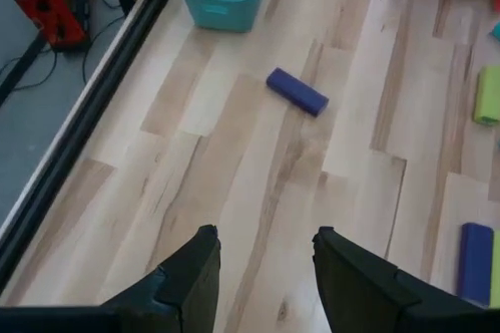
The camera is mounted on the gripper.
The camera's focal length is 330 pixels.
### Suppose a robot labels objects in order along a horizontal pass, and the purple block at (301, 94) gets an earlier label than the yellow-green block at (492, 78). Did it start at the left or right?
left

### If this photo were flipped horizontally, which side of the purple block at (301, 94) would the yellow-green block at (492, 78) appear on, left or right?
left

